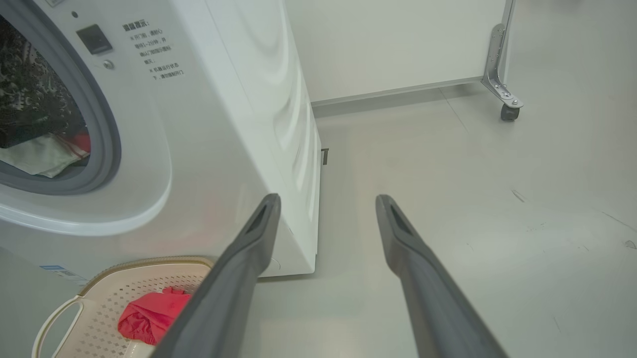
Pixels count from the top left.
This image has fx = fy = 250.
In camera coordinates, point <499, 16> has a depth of 0.648 m.
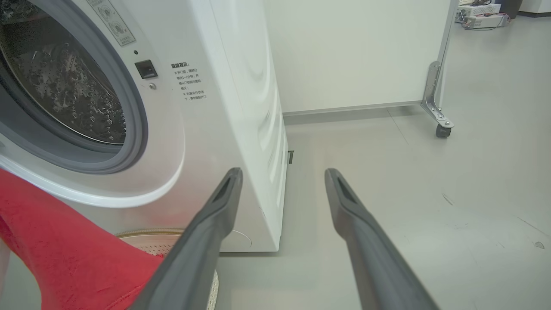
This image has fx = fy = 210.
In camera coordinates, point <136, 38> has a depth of 0.241 m.
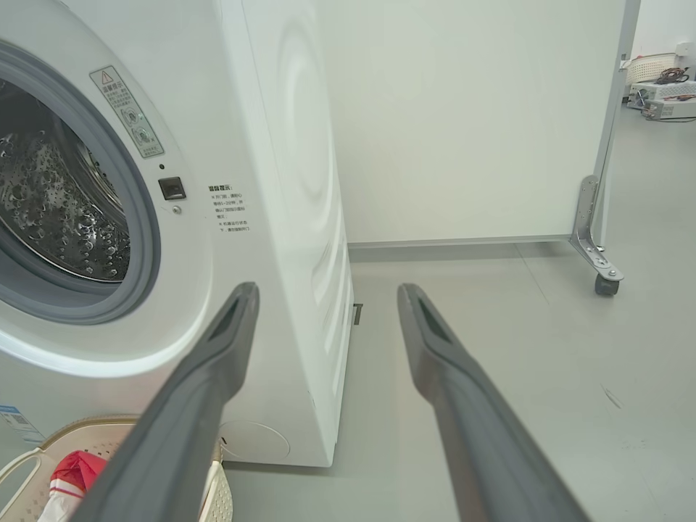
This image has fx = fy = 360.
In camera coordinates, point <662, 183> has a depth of 1.334 m.
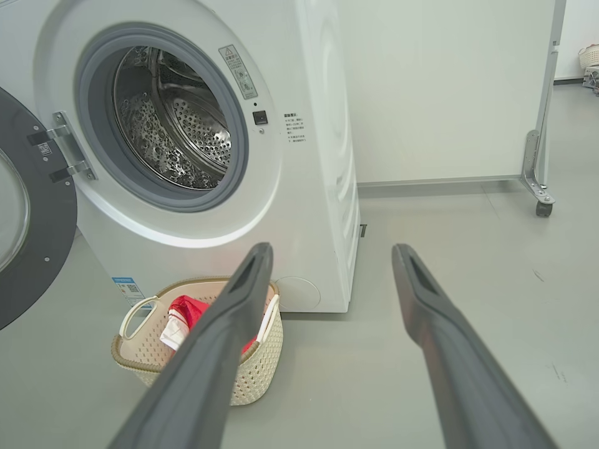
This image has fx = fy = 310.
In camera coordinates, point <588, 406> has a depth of 0.427 m.
